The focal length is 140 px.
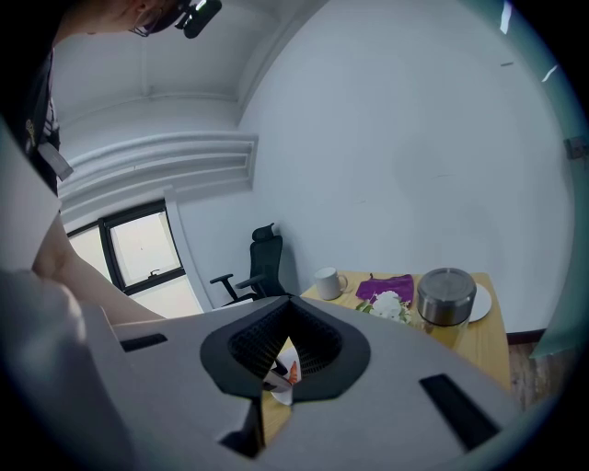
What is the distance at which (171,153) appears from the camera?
96.3 centimetres

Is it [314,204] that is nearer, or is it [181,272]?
[314,204]

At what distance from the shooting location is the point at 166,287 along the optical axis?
1258mm

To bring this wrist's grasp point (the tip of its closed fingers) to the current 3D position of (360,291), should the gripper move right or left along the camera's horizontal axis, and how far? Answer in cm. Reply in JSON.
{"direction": "right", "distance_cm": 22.0}

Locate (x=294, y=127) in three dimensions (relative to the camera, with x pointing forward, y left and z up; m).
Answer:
(0.944, -0.022, 0.816)

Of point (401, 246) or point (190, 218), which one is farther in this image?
point (190, 218)

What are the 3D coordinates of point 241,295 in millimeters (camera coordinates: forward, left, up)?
(1468, 574, -750)

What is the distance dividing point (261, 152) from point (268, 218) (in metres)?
0.750

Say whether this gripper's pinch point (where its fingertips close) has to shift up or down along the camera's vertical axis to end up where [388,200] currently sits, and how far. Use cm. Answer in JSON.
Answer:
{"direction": "up", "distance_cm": 21.7}

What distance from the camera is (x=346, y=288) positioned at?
47.3cm

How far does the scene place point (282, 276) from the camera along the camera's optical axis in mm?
1817

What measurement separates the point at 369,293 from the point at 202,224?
1.606 m

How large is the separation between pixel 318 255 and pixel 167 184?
1.752 m

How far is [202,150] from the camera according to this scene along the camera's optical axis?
1.162 m

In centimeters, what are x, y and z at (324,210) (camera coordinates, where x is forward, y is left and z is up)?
(99.5, -24.3, 15.3)

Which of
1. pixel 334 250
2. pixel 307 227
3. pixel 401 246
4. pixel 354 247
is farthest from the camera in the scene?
pixel 307 227

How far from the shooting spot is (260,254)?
145.9 cm

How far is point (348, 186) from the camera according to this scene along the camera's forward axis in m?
0.797

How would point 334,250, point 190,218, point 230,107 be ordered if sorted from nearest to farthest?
1. point 334,250
2. point 190,218
3. point 230,107

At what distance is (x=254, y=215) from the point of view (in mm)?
1749

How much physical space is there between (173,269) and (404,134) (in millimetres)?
2324

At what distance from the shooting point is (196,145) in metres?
1.074

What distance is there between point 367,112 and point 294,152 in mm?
612

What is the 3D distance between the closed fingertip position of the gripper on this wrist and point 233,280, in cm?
160.7

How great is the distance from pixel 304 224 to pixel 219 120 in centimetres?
181.0

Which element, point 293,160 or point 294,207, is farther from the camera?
point 294,207

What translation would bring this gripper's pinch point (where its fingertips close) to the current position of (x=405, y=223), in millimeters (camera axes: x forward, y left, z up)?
(494, -598, 94)
